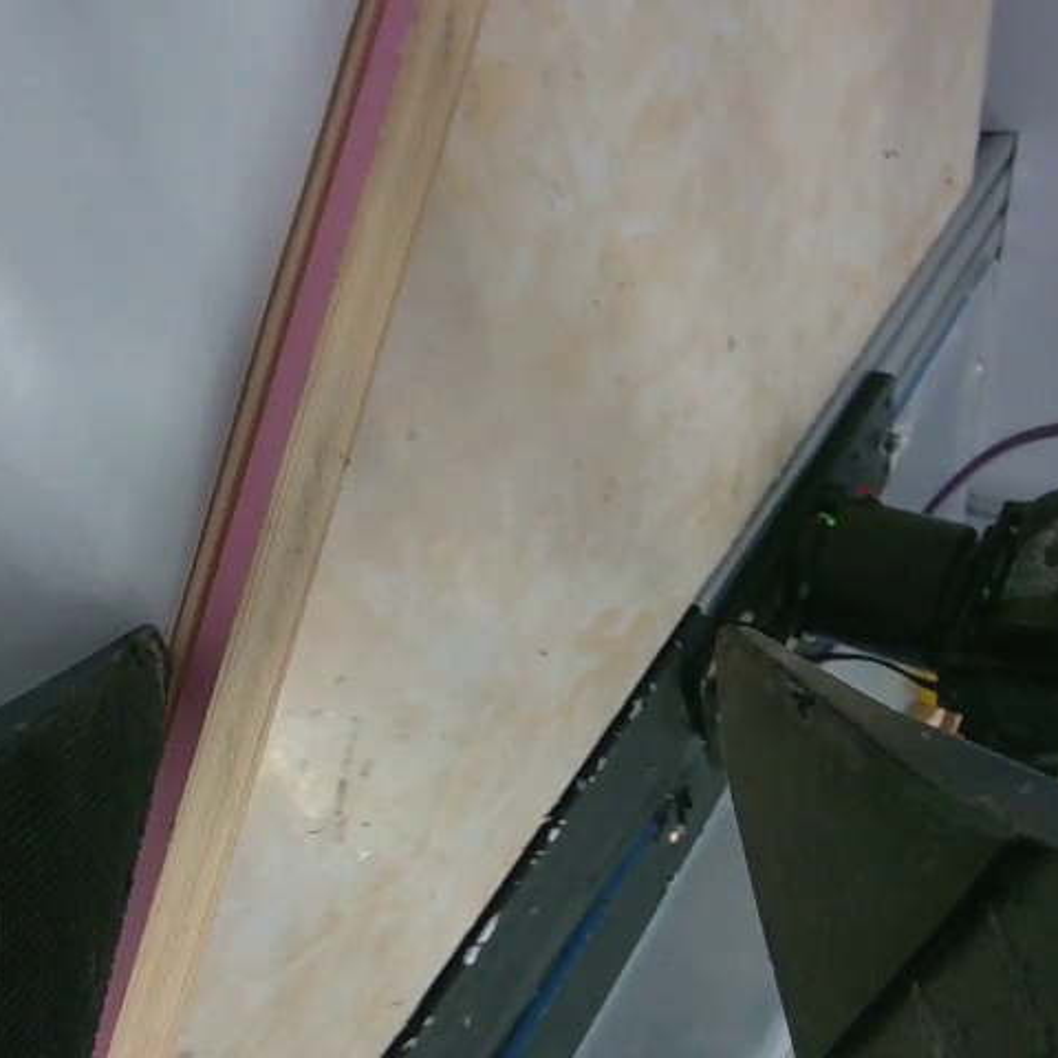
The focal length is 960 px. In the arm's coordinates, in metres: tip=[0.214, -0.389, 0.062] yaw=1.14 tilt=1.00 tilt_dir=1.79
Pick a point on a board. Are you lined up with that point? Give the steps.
Board: at (710, 153)
Going straight down, the gripper lands at: (275, 591)
Error right in the image ≈ 0.167 m
Error up in the image ≈ 0.080 m
Image right, in the arm's axes = (cos(yaw), sin(yaw)) = (cos(1.14), sin(1.14)) = (0.418, 0.909)
Image up, in the arm's axes = (-sin(yaw), cos(yaw)) = (-0.909, 0.418)
Move = error right * image right + error up * image up = 0.167 * (0.418, 0.909) + 0.080 * (-0.909, 0.418) = (-0.003, 0.185) m
Goal = tip + move = (0.214, -0.389) + (-0.003, 0.185) = (0.211, -0.204) m
Distance to move = sqrt((-0.003)^2 + 0.185^2) = 0.185 m
Lined up (within 0.02 m)? 0.185 >= 0.02, so no
